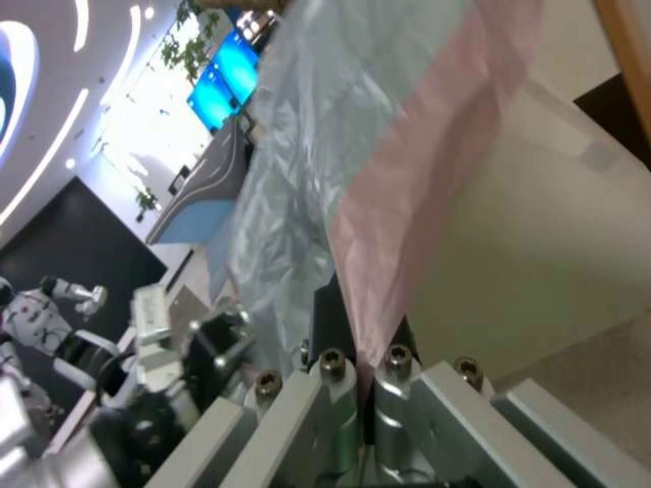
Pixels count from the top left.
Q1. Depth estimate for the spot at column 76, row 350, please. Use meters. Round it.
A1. 2.39 meters.

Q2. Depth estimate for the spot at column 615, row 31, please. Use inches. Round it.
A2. 12 inches.

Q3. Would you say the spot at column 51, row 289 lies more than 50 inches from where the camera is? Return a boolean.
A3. True

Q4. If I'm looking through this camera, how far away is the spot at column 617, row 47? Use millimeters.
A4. 314 millimeters.

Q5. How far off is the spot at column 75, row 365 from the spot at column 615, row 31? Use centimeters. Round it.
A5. 294 centimeters.

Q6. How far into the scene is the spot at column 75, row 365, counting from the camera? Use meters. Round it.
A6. 2.28 meters.

